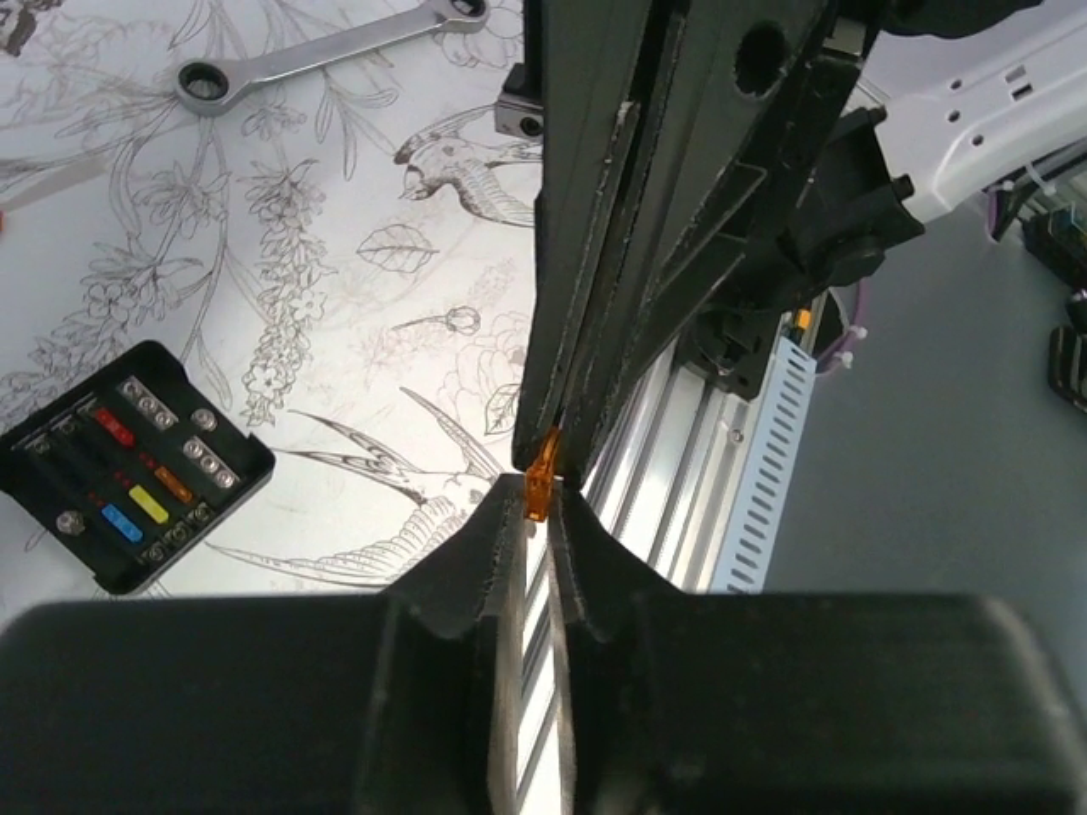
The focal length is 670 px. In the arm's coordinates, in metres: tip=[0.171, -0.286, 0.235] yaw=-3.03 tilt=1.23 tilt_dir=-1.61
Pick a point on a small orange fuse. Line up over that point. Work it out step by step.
Small orange fuse: at (540, 474)
Going straight down, the gripper lands at: (516, 489)
Gap right in the image ≈ -0.003 m
Gap up in the image ≈ -0.002 m
Image right, in the arm's axes = (cos(yaw), sin(yaw)) = (cos(-3.03), sin(-3.03)) = (-0.994, -0.111)
Image up, in the arm's axes = (-sin(yaw), cos(yaw)) = (0.111, -0.994)
Move = gap right × image right + gap up × image up = -0.003 × (-0.994, -0.111) + (-0.002) × (0.111, -0.994) = (0.003, 0.002) m
Goal = tip + move = (0.171, -0.286) + (0.003, 0.002) = (0.174, -0.284) m
Length of the move = √(0.003² + 0.002²) = 0.004 m
Lined up to begin with (within 0.02 m)? 0.004 < 0.02, so yes
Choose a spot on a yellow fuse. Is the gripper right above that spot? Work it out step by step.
Yellow fuse: at (138, 493)
Going straight down, the gripper lands at: (516, 489)
Gap right in the image ≈ -0.108 m
Gap up in the image ≈ 0.027 m
Image right, in the arm's axes = (cos(yaw), sin(yaw)) = (cos(-3.03), sin(-3.03)) = (-0.994, -0.111)
Image up, in the arm's axes = (-sin(yaw), cos(yaw)) = (0.111, -0.994)
Move = gap right × image right + gap up × image up = -0.108 × (-0.994, -0.111) + 0.027 × (0.111, -0.994) = (0.110, -0.015) m
Goal = tip + move = (0.171, -0.286) + (0.110, -0.015) = (0.281, -0.301) m
Length of the move = √(0.110² + (-0.015)²) = 0.111 m
Lined up (within 0.02 m)? 0.111 ≥ 0.02, so no
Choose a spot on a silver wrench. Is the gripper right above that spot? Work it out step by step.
Silver wrench: at (209, 85)
Going straight down, the gripper lands at: (516, 489)
Gap right in the image ≈ -0.117 m
Gap up in the image ≈ 0.277 m
Image right, in the arm's axes = (cos(yaw), sin(yaw)) = (cos(-3.03), sin(-3.03)) = (-0.994, -0.111)
Image up, in the arm's axes = (-sin(yaw), cos(yaw)) = (0.111, -0.994)
Move = gap right × image right + gap up × image up = -0.117 × (-0.994, -0.111) + 0.277 × (0.111, -0.994) = (0.147, -0.262) m
Goal = tip + move = (0.171, -0.286) + (0.147, -0.262) = (0.318, -0.548) m
Length of the move = √(0.147² + (-0.262)²) = 0.300 m
Lined up (within 0.02 m)? 0.300 ≥ 0.02, so no
